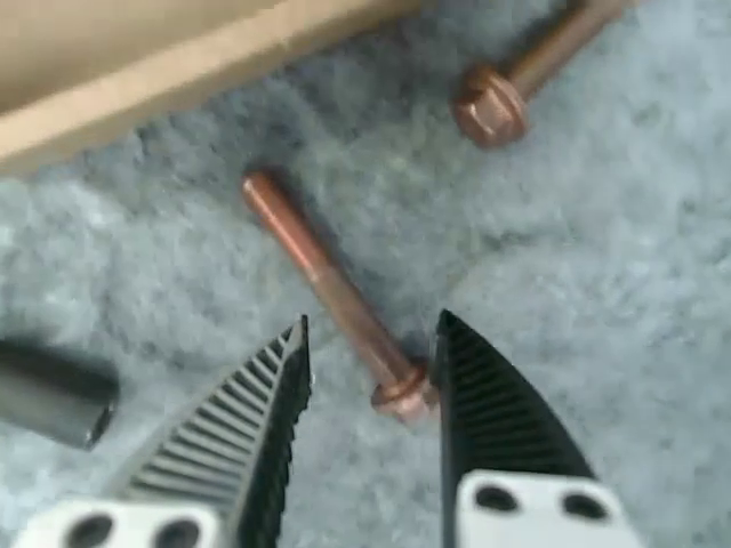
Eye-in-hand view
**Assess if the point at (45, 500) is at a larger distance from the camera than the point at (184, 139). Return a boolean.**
True

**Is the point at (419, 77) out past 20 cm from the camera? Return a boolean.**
False

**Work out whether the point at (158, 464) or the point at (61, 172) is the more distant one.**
The point at (61, 172).

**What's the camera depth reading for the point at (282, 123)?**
12.0 cm.

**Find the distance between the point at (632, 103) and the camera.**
12.0 cm.

